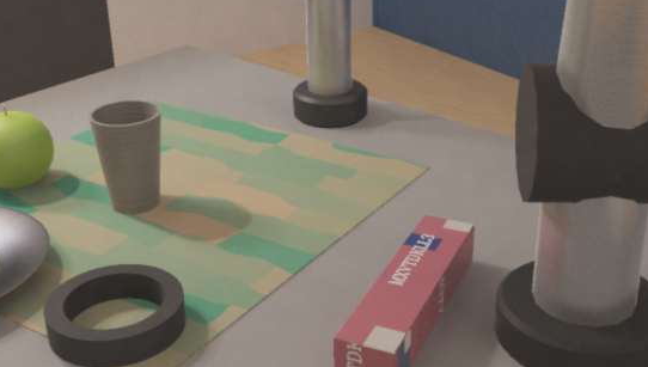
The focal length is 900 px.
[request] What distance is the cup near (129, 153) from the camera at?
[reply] 0.827 metres
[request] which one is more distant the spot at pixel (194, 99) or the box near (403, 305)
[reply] The spot at pixel (194, 99)
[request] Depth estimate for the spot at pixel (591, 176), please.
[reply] 0.568 metres
